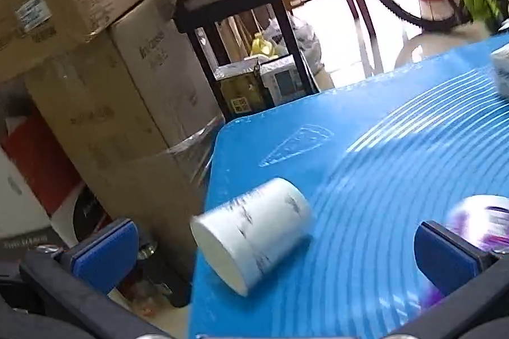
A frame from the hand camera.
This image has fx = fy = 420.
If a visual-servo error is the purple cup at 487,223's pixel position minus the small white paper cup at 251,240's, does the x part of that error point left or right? right
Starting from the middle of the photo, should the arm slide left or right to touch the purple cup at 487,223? right
